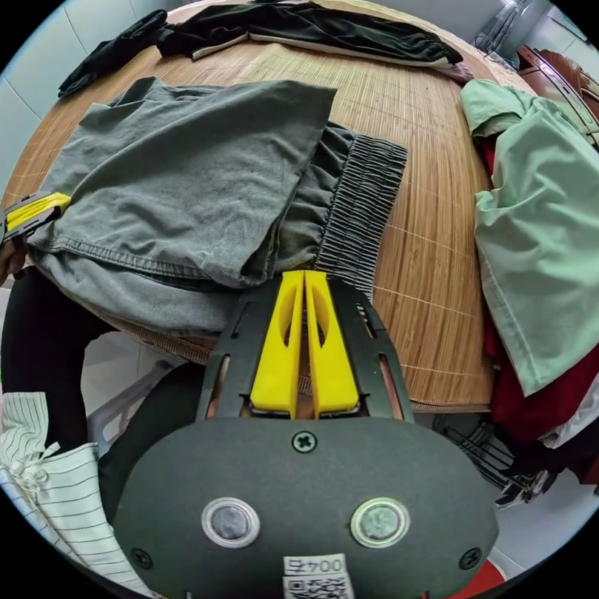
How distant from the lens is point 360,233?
0.166 m

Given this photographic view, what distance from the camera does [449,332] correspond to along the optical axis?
0.626ft

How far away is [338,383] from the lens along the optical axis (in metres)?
0.067

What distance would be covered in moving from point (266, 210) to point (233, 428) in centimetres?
14.0

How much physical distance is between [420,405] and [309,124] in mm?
301

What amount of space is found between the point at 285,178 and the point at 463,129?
37.1cm

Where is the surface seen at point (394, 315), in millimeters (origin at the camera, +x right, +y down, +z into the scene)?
(94, 17, 192)

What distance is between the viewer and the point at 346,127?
0.207 m

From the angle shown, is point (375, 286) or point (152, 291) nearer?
point (152, 291)

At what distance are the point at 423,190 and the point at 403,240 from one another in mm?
80

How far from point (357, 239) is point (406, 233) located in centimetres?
7.8

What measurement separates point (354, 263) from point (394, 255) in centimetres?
6.4

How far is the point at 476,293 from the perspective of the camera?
0.639ft

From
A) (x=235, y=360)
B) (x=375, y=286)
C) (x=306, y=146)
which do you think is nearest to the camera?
(x=235, y=360)

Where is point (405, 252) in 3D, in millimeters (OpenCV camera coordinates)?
(112, -49, 198)

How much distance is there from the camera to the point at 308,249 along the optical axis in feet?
0.533

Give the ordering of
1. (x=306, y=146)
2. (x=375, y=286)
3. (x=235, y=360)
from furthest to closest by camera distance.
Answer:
(x=375, y=286), (x=306, y=146), (x=235, y=360)

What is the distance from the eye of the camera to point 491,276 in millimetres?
170

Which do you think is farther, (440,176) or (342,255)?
(440,176)

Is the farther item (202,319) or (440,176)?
(440,176)

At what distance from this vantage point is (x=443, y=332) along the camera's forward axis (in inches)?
7.51

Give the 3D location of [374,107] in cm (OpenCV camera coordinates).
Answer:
(11.1, -28.6, 21.3)

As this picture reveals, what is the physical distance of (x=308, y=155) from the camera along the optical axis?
150 millimetres
